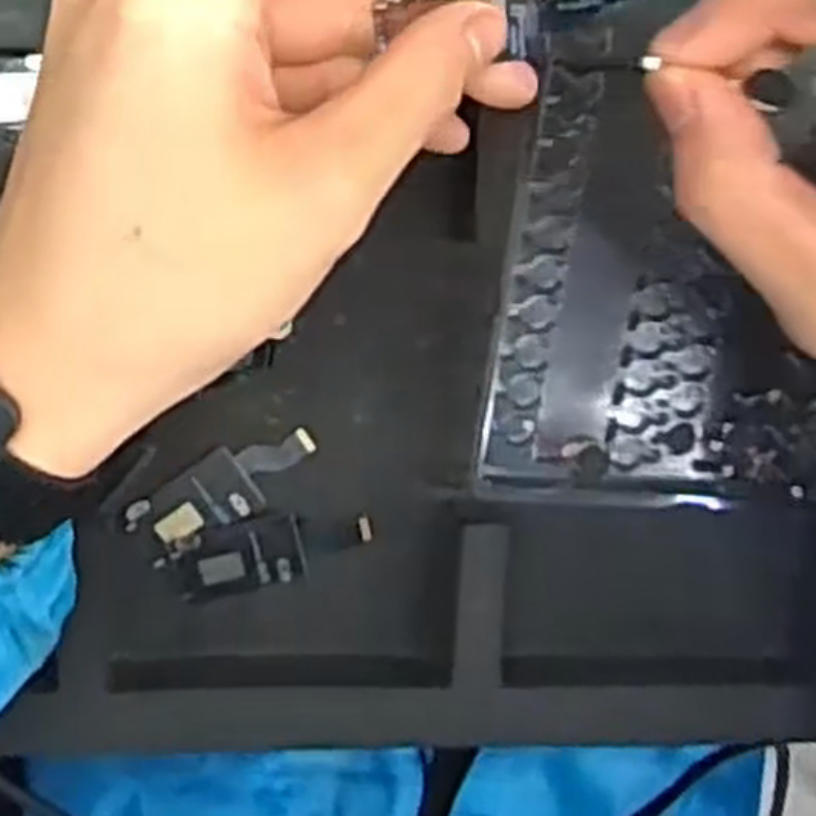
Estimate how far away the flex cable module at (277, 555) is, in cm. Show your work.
Edges: (170, 577), (371, 518)
Actual size ≈ 6.3 cm
Size in pixels = sqrt((371 - 170)^2 + (577 - 518)^2) = 209 px
Focal length ≈ 1210 px
Depth = focal length * actual size / size in pixels = 1210 * 6.3 / 209 = 36.5 cm
